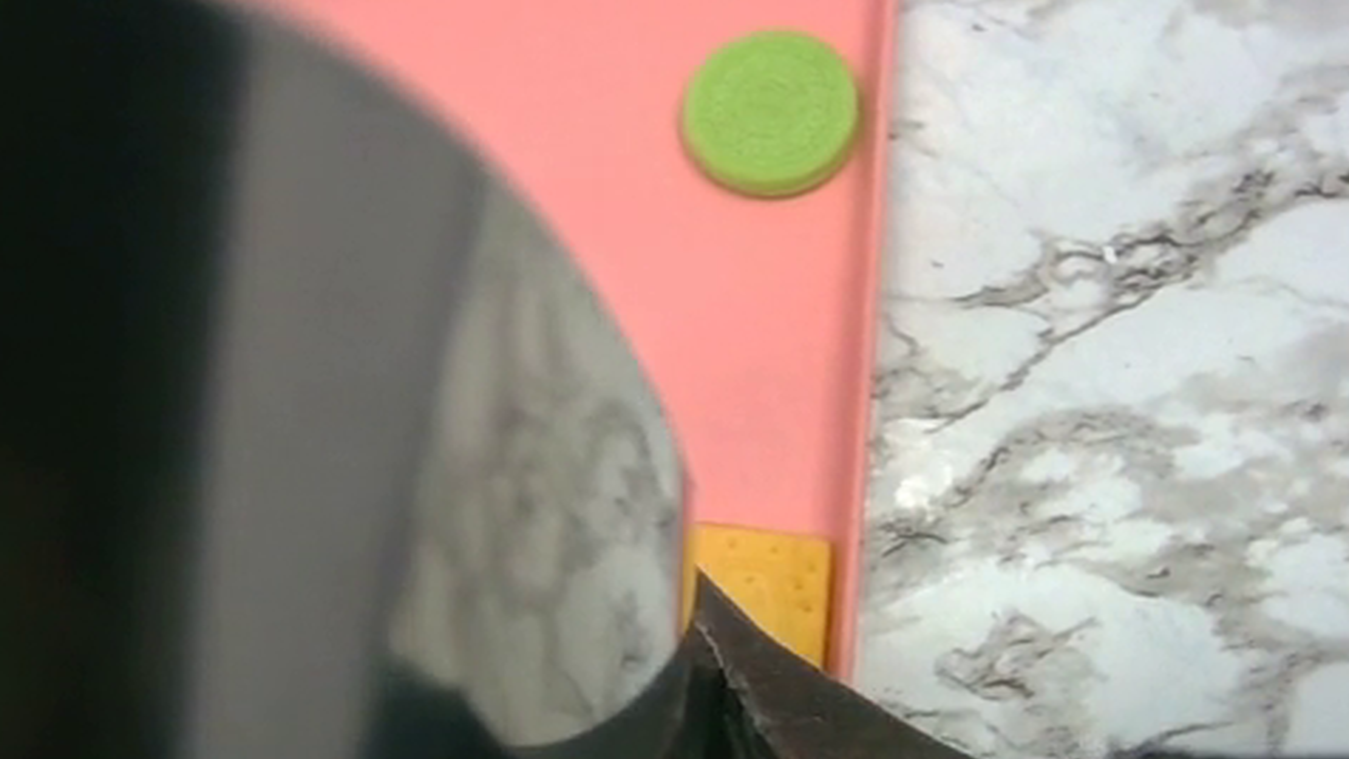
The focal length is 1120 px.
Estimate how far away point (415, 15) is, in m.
0.313
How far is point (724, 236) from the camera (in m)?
0.282
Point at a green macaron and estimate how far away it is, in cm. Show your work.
Location: (772, 100)
Endpoints: (681, 114), (857, 114)
Apparent size = 857 - 681 = 176 px
Actual size: about 4.4 cm
Depth = focal length * actual size / apparent size = 1120 * 4.4 / 176 = 28.0 cm
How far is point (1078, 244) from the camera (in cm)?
27.3
